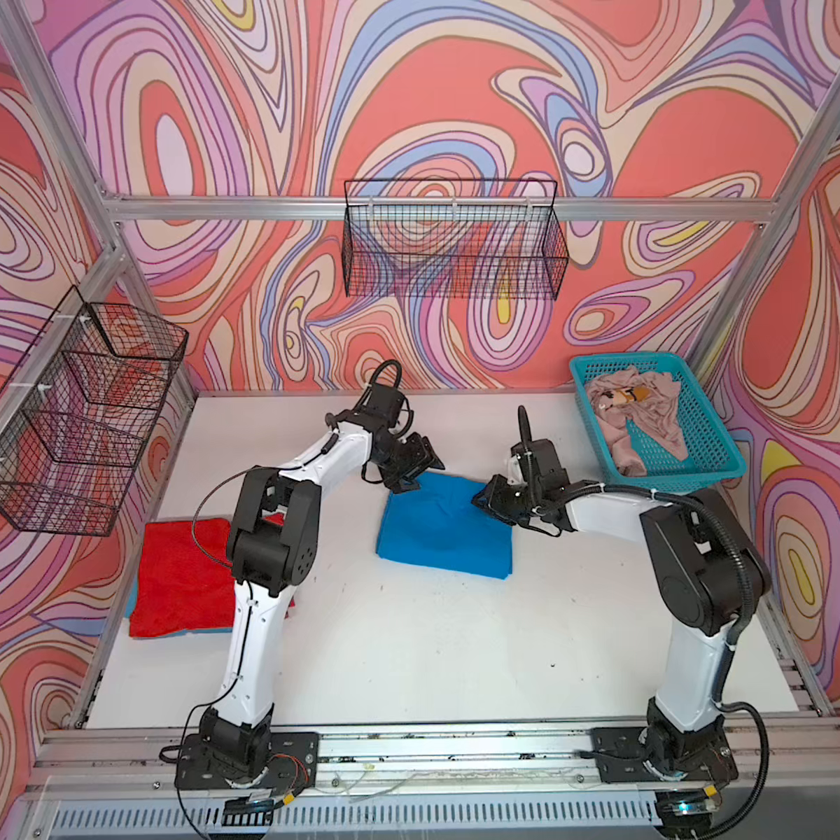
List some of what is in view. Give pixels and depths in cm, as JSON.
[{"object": "aluminium horizontal back bar", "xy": [117, 209], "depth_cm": 90.7}, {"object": "beige t shirt", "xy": [650, 400], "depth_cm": 116.8}, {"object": "aluminium base rail", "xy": [370, 783], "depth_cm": 73.8}, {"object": "teal plastic laundry basket", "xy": [653, 422], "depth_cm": 117.5}]
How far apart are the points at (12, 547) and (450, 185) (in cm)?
90.1
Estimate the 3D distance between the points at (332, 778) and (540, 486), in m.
0.522
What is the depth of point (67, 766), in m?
0.760
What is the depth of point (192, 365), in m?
1.211
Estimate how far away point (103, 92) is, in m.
0.797
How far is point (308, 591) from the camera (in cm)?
92.8
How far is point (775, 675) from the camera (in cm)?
83.7
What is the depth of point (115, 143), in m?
0.854
